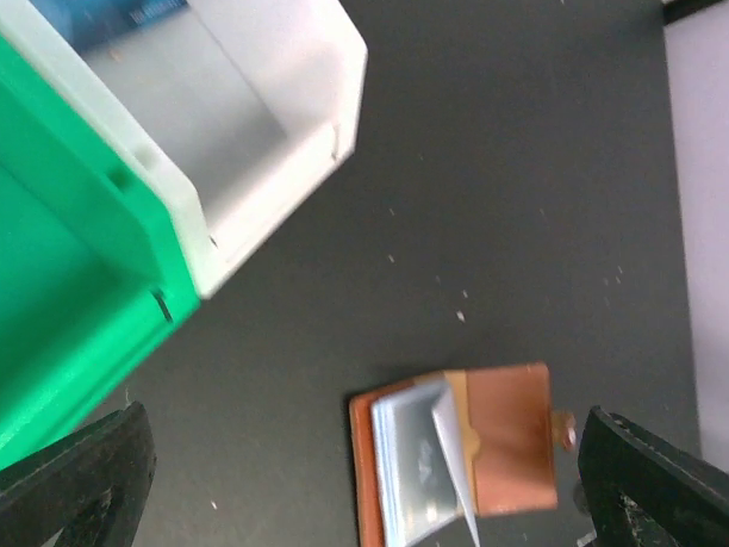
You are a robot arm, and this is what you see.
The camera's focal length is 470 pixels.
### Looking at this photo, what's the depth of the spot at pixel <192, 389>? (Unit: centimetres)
23.0

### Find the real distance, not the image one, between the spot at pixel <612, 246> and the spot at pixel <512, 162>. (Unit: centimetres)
19.9

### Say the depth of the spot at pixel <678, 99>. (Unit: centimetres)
74.1

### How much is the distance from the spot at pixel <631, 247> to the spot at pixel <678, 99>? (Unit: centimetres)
35.4

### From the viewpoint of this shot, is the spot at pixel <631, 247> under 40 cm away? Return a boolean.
False

